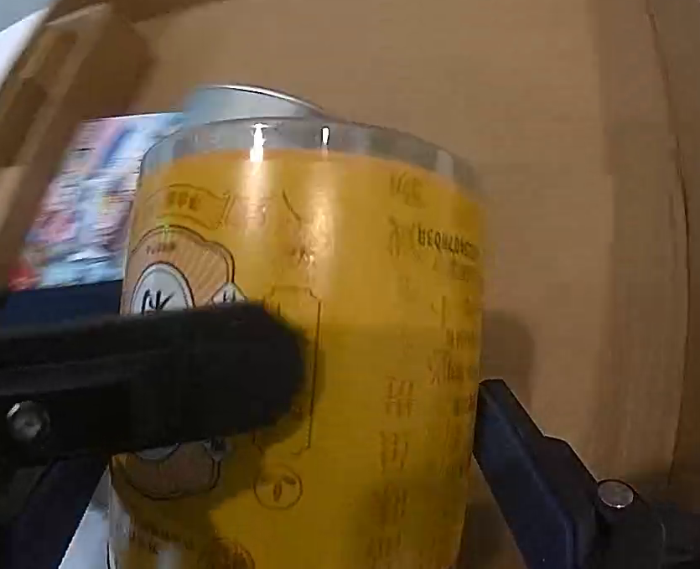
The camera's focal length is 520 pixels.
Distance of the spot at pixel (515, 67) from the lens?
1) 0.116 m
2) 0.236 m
2
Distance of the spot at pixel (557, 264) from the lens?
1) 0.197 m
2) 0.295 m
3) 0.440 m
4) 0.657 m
1
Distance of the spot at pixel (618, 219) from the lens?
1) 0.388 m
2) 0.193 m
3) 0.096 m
2
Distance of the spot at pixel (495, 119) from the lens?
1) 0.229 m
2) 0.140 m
1
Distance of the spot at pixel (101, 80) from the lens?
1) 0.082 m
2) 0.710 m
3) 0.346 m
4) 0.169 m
3
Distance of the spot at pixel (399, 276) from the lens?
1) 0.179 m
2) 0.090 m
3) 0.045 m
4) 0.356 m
2
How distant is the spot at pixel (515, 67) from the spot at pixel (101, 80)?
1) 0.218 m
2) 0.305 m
2
